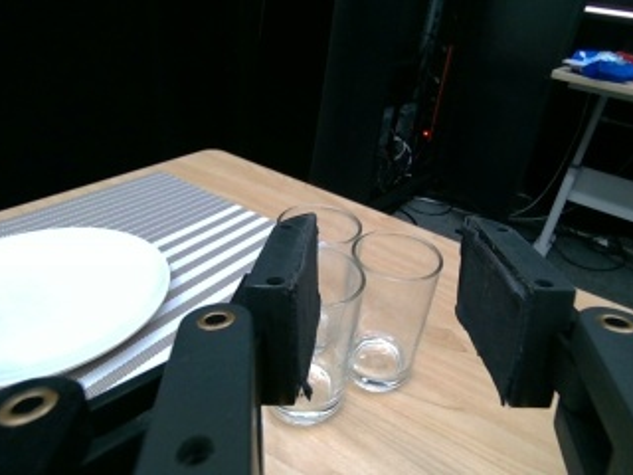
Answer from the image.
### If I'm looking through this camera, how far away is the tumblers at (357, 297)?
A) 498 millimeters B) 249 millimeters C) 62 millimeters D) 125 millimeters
B

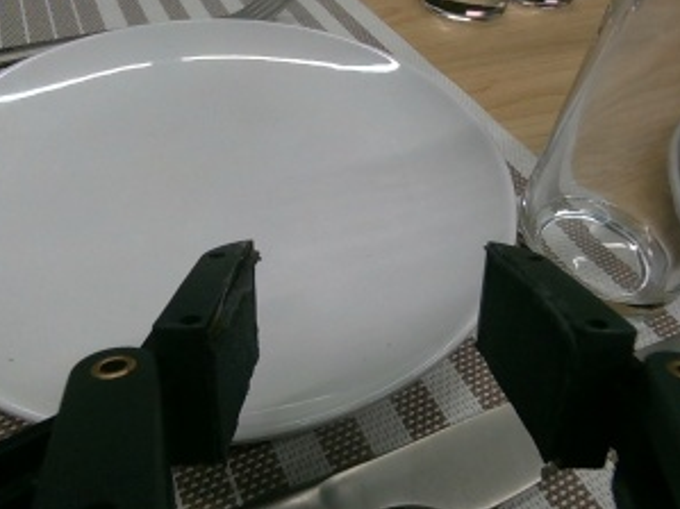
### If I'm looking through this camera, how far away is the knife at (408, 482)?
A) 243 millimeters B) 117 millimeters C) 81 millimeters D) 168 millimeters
B

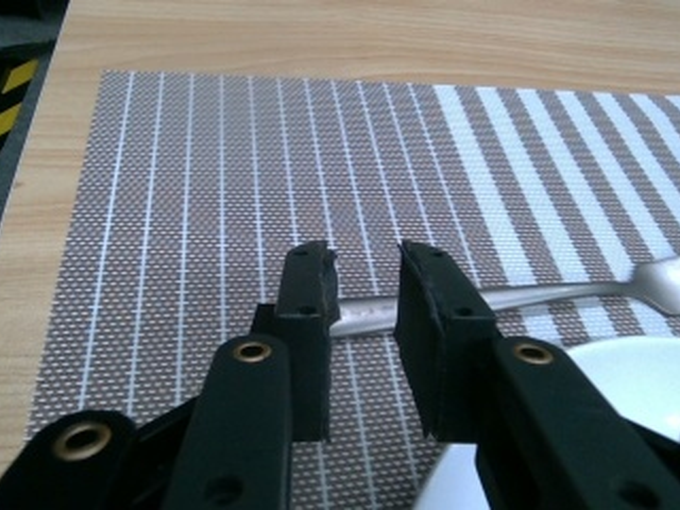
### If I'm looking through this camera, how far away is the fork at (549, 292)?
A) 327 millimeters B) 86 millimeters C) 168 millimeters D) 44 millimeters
C

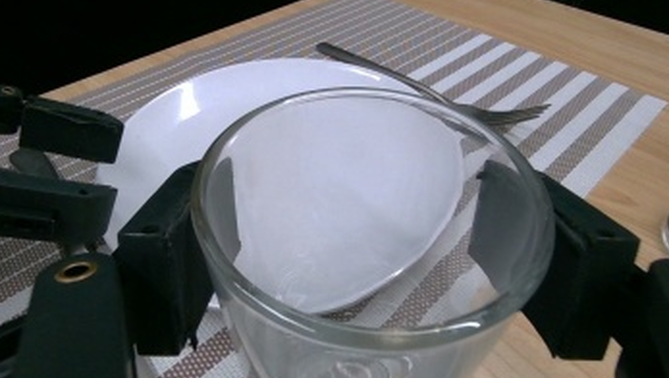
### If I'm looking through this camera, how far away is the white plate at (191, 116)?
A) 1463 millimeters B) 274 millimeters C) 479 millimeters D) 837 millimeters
B

